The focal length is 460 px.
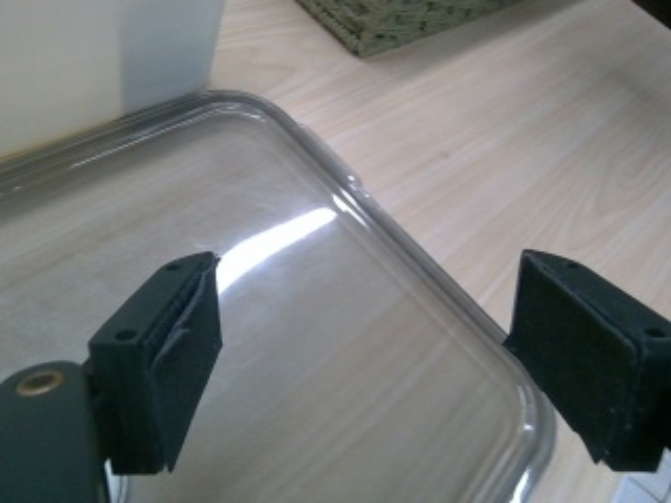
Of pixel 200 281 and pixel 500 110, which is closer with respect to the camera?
pixel 200 281

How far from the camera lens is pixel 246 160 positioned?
0.20m

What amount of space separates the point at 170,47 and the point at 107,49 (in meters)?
0.03

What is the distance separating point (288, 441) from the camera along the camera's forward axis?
0.474 feet

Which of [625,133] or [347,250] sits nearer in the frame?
[347,250]

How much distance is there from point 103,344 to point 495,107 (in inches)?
11.00

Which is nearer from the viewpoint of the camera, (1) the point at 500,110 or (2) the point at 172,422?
(2) the point at 172,422

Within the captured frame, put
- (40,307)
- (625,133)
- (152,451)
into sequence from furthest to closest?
1. (625,133)
2. (40,307)
3. (152,451)

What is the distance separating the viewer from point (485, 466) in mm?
161

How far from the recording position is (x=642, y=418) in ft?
0.23

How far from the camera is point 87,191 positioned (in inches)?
6.53

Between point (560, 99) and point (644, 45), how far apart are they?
182mm

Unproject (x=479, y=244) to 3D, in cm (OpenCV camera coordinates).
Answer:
(6.9, -0.4, 22.0)

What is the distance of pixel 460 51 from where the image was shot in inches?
12.13

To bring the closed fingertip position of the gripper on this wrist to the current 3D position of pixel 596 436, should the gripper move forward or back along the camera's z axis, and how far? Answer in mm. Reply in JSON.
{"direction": "back", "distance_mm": 38}

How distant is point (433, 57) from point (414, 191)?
12.0 centimetres

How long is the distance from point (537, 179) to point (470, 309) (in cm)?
11.1

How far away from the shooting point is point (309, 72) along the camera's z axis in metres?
0.25

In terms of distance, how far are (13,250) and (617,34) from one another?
1.592 ft

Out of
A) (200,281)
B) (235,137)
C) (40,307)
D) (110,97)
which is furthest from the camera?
(235,137)

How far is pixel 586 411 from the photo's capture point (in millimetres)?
78

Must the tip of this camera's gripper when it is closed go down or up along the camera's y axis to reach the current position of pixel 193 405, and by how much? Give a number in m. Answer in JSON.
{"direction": "down", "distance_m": 0.021}

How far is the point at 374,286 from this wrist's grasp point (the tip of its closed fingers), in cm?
7.3

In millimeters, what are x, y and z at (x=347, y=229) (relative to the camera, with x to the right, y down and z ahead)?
(5, -10, 197)

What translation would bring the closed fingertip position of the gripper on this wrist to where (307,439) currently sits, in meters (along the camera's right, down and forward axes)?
(-0.016, 0.053, 0.033)

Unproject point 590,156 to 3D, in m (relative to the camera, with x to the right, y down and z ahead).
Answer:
(0.162, -0.061, 0.293)

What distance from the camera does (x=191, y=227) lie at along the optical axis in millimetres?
173
